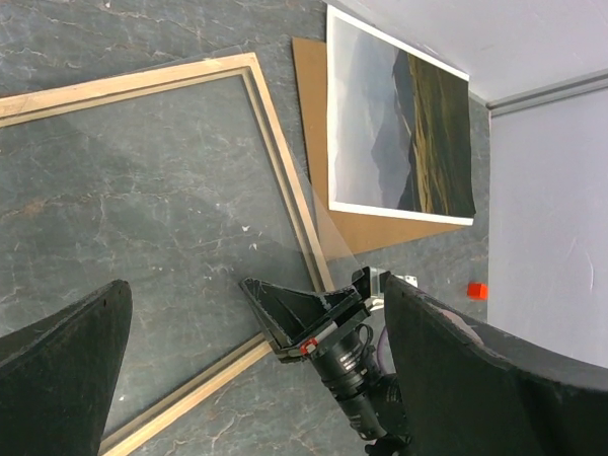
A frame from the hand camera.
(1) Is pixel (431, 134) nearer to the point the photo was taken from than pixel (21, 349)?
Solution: No
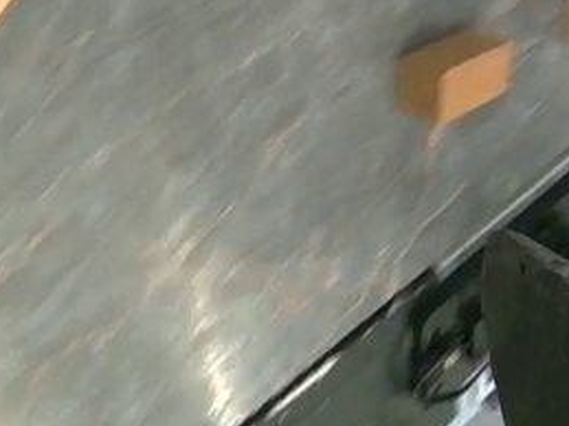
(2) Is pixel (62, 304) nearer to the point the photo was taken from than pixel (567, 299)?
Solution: No
